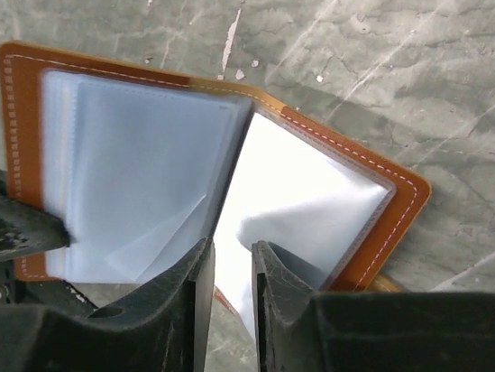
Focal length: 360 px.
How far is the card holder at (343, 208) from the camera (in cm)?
12.0
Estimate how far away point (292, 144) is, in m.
0.121
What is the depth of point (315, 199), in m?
0.122
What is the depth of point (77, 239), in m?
0.143
